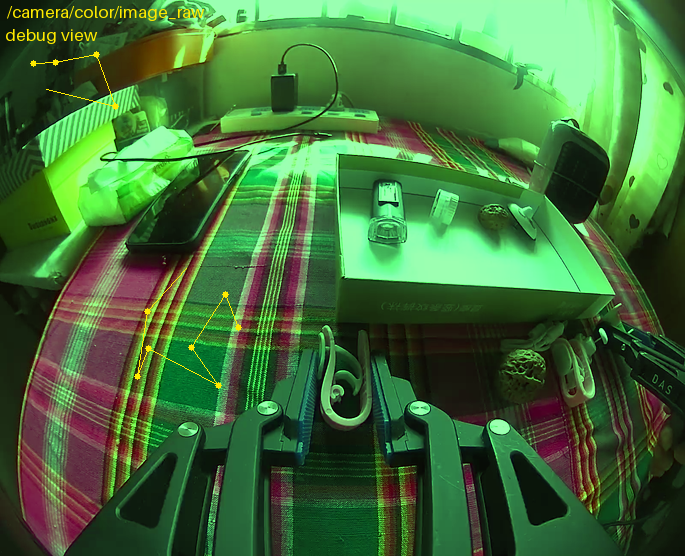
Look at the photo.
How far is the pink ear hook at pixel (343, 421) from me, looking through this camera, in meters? approximately 0.100 m
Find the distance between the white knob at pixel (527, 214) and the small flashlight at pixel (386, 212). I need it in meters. approximately 0.154 m
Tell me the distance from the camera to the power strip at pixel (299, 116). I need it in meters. approximately 0.331 m
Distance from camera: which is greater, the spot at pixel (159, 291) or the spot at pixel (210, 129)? the spot at pixel (210, 129)
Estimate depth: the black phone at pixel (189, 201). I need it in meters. approximately 0.193 m
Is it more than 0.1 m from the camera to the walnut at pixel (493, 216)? yes
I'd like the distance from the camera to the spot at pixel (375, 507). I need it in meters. approximately 0.085 m
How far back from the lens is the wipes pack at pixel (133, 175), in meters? approximately 0.174 m
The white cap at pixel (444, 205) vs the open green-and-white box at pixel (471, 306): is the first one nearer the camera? no
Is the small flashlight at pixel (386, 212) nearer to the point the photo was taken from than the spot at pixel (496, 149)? yes
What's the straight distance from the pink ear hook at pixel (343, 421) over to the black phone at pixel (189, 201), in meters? approximately 0.210 m
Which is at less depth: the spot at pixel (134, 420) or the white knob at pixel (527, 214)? the spot at pixel (134, 420)
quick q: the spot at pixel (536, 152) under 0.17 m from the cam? no
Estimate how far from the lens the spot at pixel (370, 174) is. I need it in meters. approximately 0.218 m
